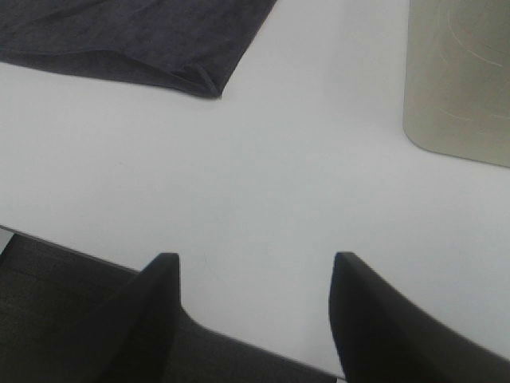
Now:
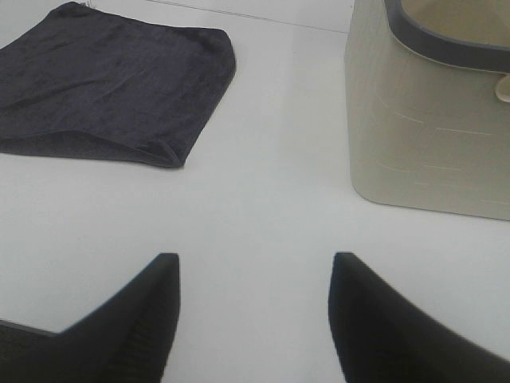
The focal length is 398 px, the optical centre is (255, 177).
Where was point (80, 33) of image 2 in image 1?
out of view
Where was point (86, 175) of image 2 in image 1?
[121, 100]
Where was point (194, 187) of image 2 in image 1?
[231, 120]
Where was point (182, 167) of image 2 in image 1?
[219, 97]
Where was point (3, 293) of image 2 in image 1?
[41, 214]
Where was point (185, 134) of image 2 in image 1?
[224, 59]
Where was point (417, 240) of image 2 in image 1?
[469, 195]
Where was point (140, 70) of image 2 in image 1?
out of view
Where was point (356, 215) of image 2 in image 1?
[403, 163]
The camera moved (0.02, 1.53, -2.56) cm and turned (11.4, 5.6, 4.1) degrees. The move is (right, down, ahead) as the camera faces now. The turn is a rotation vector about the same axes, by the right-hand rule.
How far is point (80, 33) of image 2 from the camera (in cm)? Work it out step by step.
In image 1: out of view, so can't triangulate
Depth ~ 61.6 cm
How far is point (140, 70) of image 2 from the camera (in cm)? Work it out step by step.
In image 1: out of view, so can't triangulate
Depth ~ 56.6 cm
